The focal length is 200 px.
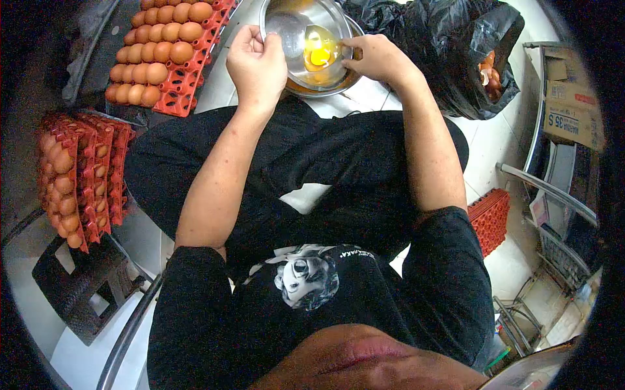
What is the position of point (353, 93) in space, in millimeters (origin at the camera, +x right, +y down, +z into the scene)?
(160, -347, 595)

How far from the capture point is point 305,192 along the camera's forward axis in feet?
2.004

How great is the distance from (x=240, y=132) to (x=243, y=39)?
13.2 centimetres

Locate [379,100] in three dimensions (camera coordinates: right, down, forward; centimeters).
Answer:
(24.0, -30.8, 56.1)

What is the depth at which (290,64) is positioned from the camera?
0.337m

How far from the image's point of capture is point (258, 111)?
0.789 feet

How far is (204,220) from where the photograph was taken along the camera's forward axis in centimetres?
27.4

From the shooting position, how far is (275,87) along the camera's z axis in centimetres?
23.2

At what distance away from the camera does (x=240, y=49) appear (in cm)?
19.7

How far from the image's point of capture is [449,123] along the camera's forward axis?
33.2cm

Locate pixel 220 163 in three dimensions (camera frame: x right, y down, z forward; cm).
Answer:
(-11.6, -4.6, 25.7)

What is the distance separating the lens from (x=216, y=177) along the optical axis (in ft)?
0.861

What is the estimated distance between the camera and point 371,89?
0.628m
